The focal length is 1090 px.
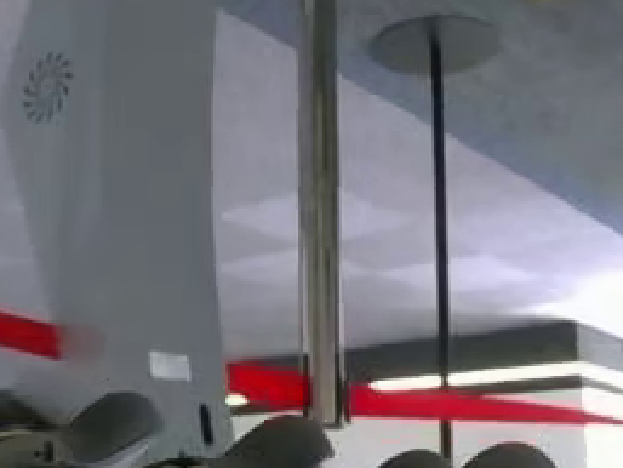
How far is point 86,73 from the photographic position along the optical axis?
126.9 centimetres

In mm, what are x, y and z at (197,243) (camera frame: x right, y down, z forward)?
(-141, 12, 1314)

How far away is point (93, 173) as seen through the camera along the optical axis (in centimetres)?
122.6

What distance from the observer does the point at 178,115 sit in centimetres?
132.8

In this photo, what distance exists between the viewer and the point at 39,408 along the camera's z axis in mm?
1225

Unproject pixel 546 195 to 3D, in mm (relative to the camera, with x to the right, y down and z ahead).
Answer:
(695, -117, 3270)

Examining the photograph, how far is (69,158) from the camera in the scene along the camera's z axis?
4.127 ft

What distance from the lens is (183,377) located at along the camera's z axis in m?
1.253

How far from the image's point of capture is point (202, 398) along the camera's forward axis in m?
1.269

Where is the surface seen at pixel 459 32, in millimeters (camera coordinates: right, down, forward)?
(307, -423, 2288)

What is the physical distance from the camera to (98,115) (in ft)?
4.069

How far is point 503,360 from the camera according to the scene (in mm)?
5092
